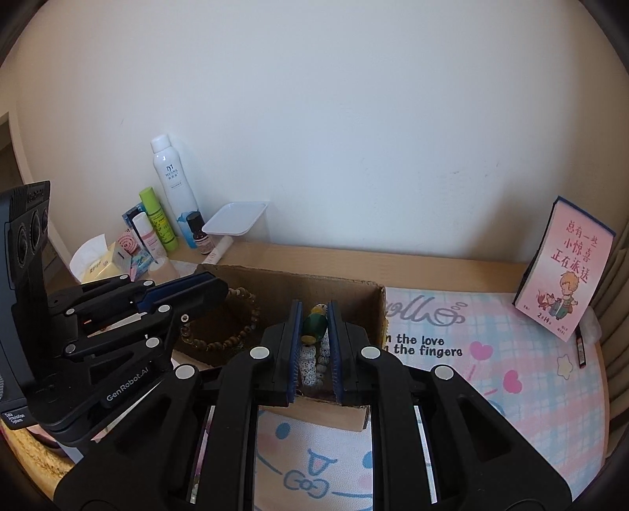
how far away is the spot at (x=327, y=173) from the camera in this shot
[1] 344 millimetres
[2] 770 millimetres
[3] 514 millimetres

[1]

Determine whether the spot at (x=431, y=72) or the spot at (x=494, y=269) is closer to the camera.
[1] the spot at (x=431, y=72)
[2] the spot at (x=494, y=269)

[1]

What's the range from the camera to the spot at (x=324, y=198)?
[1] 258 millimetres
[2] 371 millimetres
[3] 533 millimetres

[2]

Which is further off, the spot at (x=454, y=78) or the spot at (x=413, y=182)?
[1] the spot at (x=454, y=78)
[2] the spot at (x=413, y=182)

[2]

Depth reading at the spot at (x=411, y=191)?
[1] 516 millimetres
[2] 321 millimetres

[2]

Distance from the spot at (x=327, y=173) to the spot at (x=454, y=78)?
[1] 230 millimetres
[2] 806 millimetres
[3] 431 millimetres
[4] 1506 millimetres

[1]

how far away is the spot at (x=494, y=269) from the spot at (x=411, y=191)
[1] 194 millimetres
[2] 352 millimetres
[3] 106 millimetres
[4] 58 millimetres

[1]

